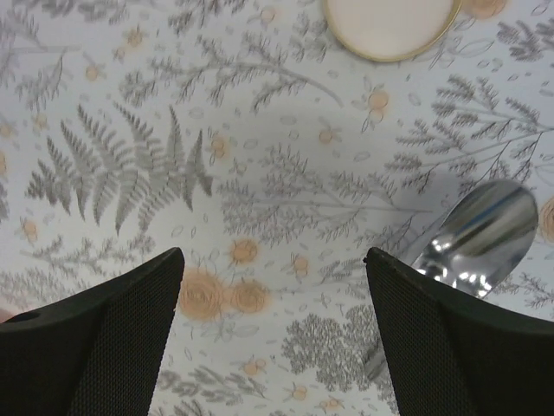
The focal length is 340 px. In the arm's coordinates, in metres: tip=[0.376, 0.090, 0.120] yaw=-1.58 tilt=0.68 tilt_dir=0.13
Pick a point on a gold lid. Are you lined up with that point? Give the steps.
Gold lid: at (341, 39)
Where the gripper would land if lowered vertically: (291, 208)
Offset right in the image ≈ 0.032 m
Offset up in the image ≈ 0.115 m
Image right, in the arm's axes = (cos(yaw), sin(yaw)) = (cos(-1.58), sin(-1.58)) = (-0.009, -1.000)
Image up, in the arm's axes = (-sin(yaw), cos(yaw)) = (1.000, -0.009)
Move = offset right * image right + offset up * image up = 0.032 * (-0.009, -1.000) + 0.115 * (1.000, -0.009) = (0.115, -0.033) m
Target = tip + move = (0.376, 0.090) + (0.115, -0.033) = (0.491, 0.057) m
Distance to move = sqrt(0.115^2 + (-0.033)^2) = 0.120 m
Lined up (within 0.02 m)? 0.120 >= 0.02, so no
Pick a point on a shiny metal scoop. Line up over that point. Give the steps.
Shiny metal scoop: at (486, 236)
Where the gripper would land if lowered vertically: (291, 208)
Offset right in the image ≈ 0.112 m
Offset up in the image ≈ -0.001 m
Image right, in the arm's axes = (cos(yaw), sin(yaw)) = (cos(-1.58), sin(-1.58)) = (-0.009, -1.000)
Image up, in the arm's axes = (-sin(yaw), cos(yaw)) = (1.000, -0.009)
Move = offset right * image right + offset up * image up = 0.112 * (-0.009, -1.000) + (-0.001) * (1.000, -0.009) = (-0.002, -0.112) m
Target = tip + move = (0.376, 0.090) + (-0.002, -0.112) = (0.374, -0.022) m
Distance to move = sqrt((-0.002)^2 + (-0.112)^2) = 0.112 m
Lined up before the move (within 0.02 m)? 0.112 >= 0.02, so no
